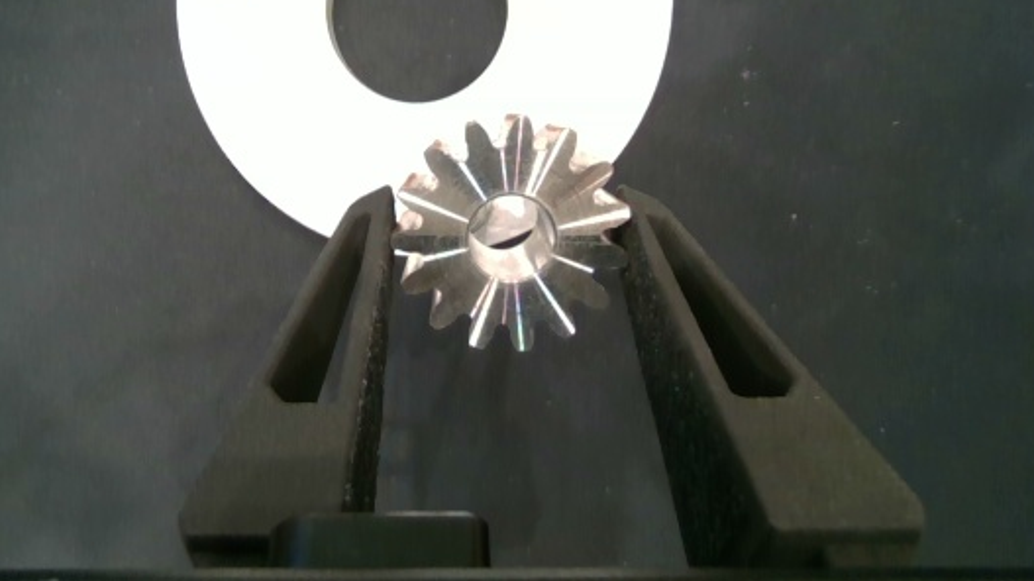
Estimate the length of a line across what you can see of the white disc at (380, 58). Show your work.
Actual size ≈ 13.8 cm
Opposite edges: (185, 58), (662, 58)
Size in pixels = 662 - 185 = 477 px
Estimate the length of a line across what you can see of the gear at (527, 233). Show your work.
Actual size ≈ 3.8 cm
Opposite edges: (398, 222), (611, 241)
Size in pixels = sqrt((611 - 398)^2 + (241 - 222)^2) = 214 px
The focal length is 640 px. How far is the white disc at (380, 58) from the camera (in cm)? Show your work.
Distance from the camera = focal length * actual size / size in pixels = 640 * 13.8 / 477 = 18.5 cm
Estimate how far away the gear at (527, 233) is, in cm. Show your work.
Distance from the camera = focal length * actual size / size in pixels = 640 * 3.8 / 214 = 11.4 cm
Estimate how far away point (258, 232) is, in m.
0.201
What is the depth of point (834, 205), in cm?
18.2
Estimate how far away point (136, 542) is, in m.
0.221
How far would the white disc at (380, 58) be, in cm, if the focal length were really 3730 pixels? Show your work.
Distance from the camera = focal length * actual size / size in pixels = 3730 * 13.8 / 477 = 107.9 cm
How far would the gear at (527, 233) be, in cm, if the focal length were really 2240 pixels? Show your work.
Distance from the camera = focal length * actual size / size in pixels = 2240 * 3.8 / 214 = 39.8 cm
